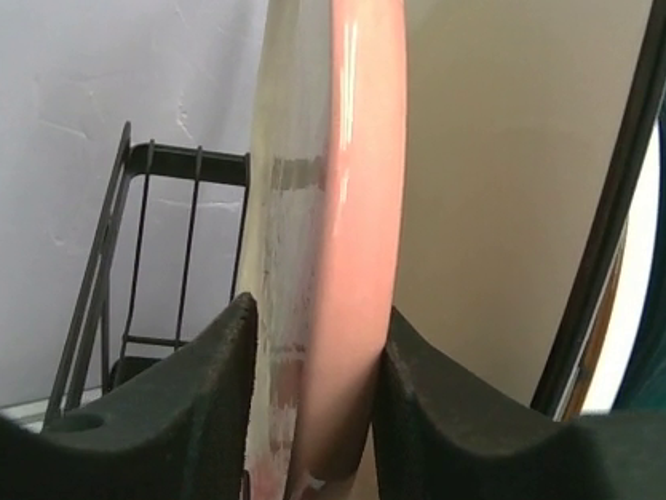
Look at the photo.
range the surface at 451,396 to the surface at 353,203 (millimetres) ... 31
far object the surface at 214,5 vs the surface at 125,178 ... surface at 214,5
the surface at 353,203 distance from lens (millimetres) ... 95
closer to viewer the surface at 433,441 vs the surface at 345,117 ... surface at 433,441
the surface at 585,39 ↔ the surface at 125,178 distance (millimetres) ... 210
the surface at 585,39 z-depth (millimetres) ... 108
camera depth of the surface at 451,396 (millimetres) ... 86
